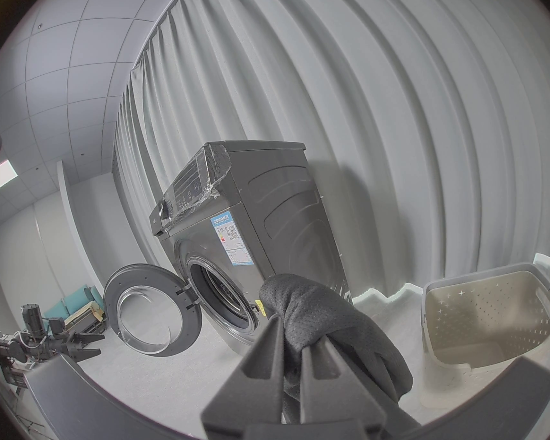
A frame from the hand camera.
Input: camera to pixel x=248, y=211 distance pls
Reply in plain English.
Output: Pixel x=248, y=211 sits 31cm from the camera.
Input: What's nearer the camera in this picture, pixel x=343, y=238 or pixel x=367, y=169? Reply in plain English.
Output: Between pixel x=343, y=238 and pixel x=367, y=169, the one that comes first in depth is pixel x=367, y=169.
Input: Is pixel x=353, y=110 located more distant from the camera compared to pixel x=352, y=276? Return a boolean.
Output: False
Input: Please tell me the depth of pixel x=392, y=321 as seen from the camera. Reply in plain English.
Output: The range from the camera to pixel x=392, y=321 is 57cm.
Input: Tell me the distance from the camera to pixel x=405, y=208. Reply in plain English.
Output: The camera sees pixel x=405, y=208 at a depth of 61cm.
